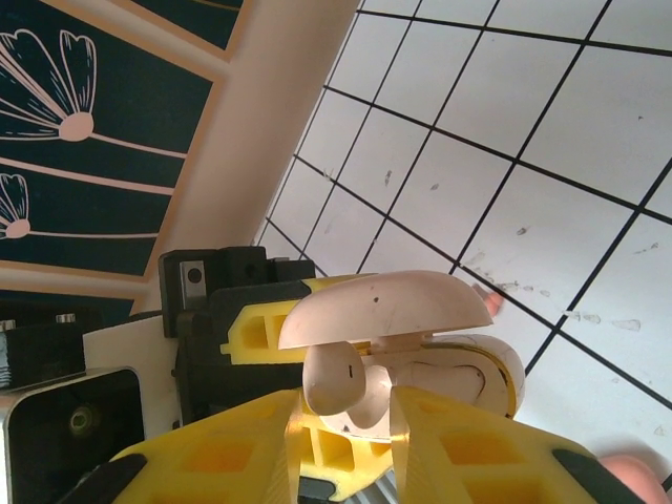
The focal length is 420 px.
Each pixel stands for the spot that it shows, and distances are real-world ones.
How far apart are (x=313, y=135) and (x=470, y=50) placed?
9.07 inches

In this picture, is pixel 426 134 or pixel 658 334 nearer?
pixel 658 334

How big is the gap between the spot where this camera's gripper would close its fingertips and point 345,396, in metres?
0.013

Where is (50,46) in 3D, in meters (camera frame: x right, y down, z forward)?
(-0.309, -0.227, 0.445)

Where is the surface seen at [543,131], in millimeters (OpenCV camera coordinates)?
(169, -101, 334)

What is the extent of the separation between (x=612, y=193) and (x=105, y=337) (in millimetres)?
323

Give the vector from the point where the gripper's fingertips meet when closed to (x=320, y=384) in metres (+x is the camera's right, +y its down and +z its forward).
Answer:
(-0.006, -0.002, 0.012)

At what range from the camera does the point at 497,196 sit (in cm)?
35.5

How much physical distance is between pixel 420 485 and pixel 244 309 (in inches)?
3.65

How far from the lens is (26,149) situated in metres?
0.477

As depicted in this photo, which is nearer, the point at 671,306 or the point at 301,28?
the point at 671,306

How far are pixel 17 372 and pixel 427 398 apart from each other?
0.373ft

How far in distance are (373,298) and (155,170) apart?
53.8 centimetres

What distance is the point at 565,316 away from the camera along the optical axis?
303 millimetres

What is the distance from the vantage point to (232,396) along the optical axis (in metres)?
0.149

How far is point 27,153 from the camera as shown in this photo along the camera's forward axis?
479 mm

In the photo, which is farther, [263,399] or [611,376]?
[611,376]

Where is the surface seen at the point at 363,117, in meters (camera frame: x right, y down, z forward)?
(0.033, -0.165, 0.491)

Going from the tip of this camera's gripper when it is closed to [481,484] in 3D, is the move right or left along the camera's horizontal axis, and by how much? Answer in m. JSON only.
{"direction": "right", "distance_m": 0.018}

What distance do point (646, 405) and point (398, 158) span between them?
300 millimetres

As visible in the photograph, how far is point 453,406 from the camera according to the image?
0.077 metres

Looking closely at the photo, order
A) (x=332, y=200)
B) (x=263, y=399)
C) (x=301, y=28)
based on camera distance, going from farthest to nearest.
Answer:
(x=301, y=28) > (x=332, y=200) > (x=263, y=399)

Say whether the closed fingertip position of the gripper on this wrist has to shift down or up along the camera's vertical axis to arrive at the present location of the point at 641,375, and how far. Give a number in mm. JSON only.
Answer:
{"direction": "down", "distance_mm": 42}

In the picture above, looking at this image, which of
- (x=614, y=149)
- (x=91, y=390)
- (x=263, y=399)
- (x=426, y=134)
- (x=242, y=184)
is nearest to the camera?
(x=263, y=399)

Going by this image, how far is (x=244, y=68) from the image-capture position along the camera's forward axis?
1.855ft

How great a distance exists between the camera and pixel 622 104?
296mm

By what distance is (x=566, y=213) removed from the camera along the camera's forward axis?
31.3cm
